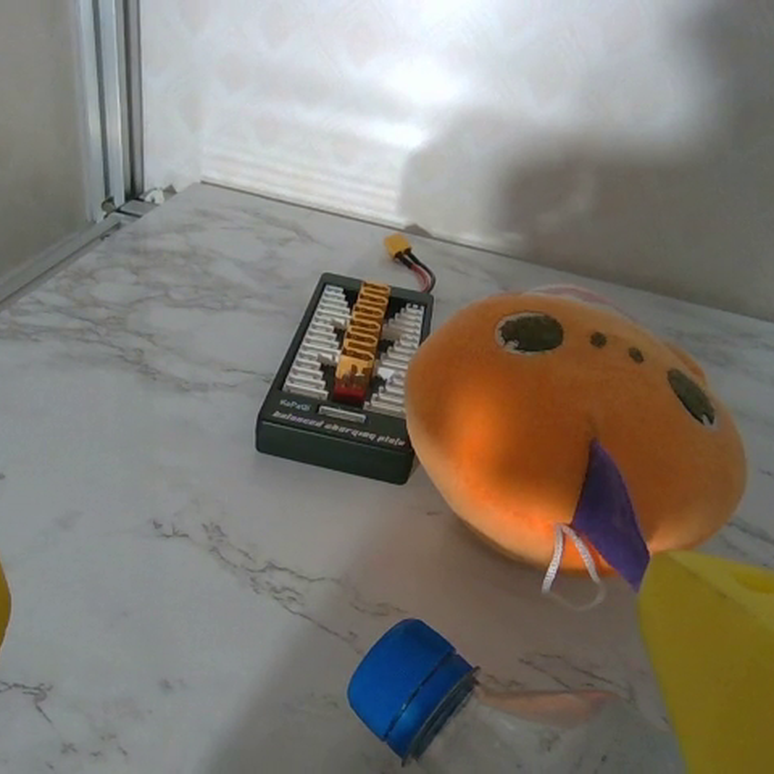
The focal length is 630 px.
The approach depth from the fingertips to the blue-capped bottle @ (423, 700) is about 29 millimeters.
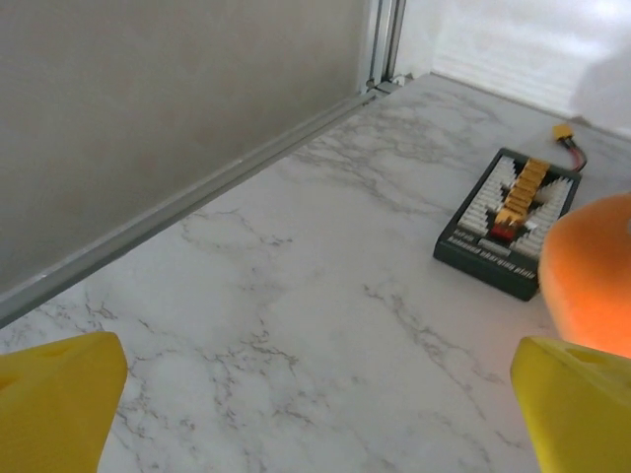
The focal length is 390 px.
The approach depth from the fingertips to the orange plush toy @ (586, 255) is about 88 millimeters.
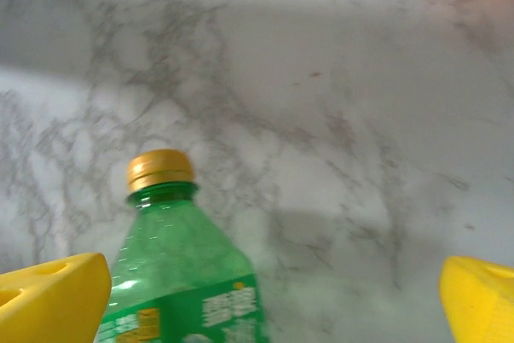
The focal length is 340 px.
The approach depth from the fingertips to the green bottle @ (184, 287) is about 14 millimeters.
